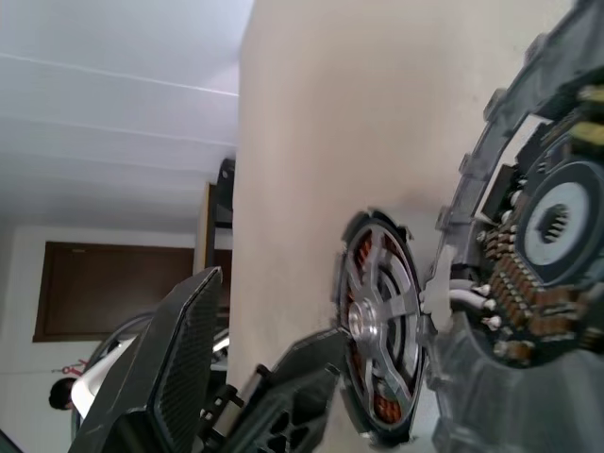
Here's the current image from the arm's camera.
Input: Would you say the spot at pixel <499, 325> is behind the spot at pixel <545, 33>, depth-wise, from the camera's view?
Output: no
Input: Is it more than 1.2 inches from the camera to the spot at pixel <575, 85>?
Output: yes
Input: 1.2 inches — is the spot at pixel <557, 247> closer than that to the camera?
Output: no
